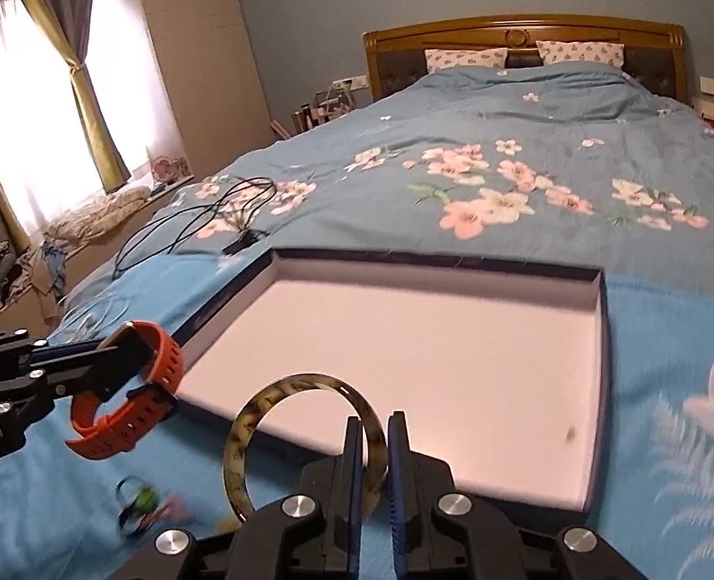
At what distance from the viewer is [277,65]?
2565 millimetres

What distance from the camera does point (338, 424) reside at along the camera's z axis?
229 millimetres

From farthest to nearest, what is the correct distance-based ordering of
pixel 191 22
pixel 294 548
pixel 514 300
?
pixel 191 22
pixel 514 300
pixel 294 548

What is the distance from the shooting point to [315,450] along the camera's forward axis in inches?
7.29

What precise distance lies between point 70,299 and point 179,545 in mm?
1144

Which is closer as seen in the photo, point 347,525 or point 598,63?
point 347,525

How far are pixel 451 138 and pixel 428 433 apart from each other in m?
0.805

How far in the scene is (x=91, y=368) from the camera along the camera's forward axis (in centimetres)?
15.8

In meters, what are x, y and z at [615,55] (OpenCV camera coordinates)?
(1.171, -1.130, 1.370)

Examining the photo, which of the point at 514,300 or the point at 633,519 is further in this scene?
the point at 514,300

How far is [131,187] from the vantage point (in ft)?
7.347

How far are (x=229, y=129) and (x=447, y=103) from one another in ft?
5.510

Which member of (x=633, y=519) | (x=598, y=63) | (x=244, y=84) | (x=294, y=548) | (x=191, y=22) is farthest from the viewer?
(x=244, y=84)

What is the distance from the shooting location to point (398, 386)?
0.244 m

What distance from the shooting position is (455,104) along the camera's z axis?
4.323 ft

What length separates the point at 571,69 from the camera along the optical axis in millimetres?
1442

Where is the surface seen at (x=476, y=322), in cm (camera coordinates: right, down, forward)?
(8.4, 2.2, 27.7)

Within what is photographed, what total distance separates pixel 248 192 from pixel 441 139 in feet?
1.718

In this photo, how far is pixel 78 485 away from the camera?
216 mm

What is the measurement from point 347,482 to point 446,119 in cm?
113.5

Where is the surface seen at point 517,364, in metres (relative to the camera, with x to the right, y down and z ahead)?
(0.100, 0.045, 0.236)

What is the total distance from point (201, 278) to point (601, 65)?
1876 millimetres

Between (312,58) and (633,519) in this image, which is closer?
(633,519)
